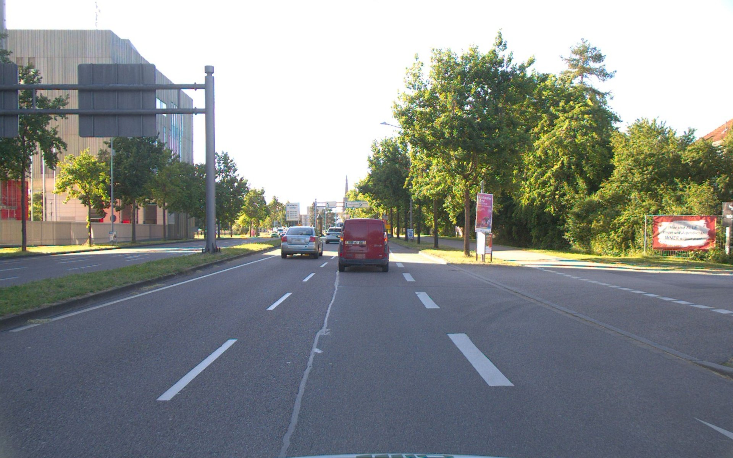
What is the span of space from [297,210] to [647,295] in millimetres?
60397

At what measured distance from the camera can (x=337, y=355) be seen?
24.4ft

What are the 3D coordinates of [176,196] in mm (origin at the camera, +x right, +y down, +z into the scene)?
(-21897, -3039, 68744)

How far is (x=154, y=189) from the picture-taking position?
65.8m

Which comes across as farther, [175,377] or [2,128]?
[2,128]

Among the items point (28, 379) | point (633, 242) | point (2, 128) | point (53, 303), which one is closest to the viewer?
point (28, 379)

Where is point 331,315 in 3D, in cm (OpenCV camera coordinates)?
(-72, 150, 1071)

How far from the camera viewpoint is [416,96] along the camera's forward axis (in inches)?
1120

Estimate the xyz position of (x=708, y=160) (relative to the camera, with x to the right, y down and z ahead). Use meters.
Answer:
(16.42, -3.03, 30.11)

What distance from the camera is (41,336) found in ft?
27.7

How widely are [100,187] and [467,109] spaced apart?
3409 cm

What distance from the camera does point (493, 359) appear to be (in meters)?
7.27

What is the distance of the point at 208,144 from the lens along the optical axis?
26.3 metres

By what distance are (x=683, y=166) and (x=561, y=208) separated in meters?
10.1

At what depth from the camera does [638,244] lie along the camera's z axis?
96.6 ft

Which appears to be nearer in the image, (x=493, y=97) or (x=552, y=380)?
(x=552, y=380)

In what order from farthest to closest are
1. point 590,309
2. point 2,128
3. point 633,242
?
point 633,242 > point 2,128 > point 590,309

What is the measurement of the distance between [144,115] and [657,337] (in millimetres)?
23225

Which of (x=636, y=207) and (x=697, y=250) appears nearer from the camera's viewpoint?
(x=697, y=250)

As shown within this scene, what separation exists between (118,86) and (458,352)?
23197 millimetres

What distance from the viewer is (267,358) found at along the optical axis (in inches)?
282

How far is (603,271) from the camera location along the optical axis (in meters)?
20.8

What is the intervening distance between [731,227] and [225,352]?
26484mm
